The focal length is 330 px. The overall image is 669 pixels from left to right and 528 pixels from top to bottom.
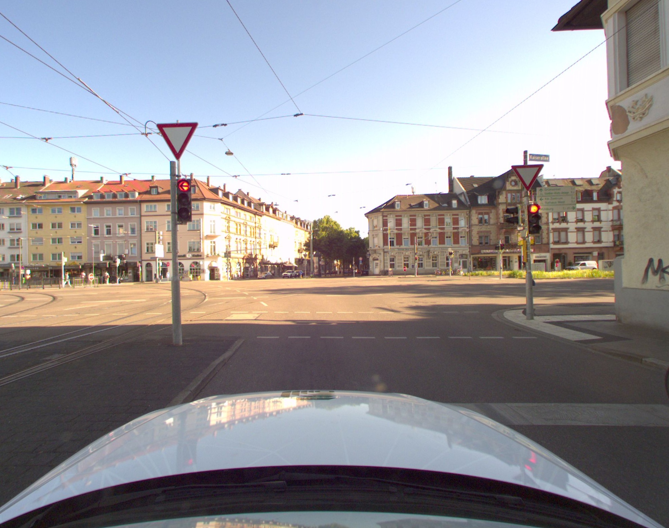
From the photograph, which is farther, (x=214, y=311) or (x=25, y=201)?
(x=25, y=201)

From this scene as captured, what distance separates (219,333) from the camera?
712 cm

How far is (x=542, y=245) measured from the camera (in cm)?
6090

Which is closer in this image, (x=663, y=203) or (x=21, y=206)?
(x=663, y=203)

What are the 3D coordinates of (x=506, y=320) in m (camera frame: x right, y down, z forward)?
(4.65, 1.53, 9.50)

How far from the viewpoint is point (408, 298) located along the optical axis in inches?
609

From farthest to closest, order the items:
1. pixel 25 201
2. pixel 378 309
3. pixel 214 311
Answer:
pixel 25 201, pixel 378 309, pixel 214 311

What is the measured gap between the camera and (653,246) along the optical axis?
24.9 feet

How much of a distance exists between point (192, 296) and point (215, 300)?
3.52 meters

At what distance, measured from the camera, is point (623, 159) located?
324 inches

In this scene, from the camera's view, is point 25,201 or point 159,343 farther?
point 25,201

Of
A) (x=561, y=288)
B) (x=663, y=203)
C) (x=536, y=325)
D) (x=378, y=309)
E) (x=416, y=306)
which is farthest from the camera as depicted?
(x=561, y=288)

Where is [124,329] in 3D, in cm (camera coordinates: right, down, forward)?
(-513, 159, 751)

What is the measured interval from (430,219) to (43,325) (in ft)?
189

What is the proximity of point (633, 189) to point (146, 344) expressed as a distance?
10904 millimetres

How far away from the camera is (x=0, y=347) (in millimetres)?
5679

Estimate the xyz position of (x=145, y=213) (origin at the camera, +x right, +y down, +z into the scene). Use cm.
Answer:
(-3371, -886, 5523)

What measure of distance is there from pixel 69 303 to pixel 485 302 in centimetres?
1845

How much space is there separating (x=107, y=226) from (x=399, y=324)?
63528mm

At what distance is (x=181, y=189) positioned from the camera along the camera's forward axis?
602 centimetres

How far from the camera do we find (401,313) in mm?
10652

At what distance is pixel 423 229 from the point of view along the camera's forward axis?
59032 millimetres

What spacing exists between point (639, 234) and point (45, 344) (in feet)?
41.6
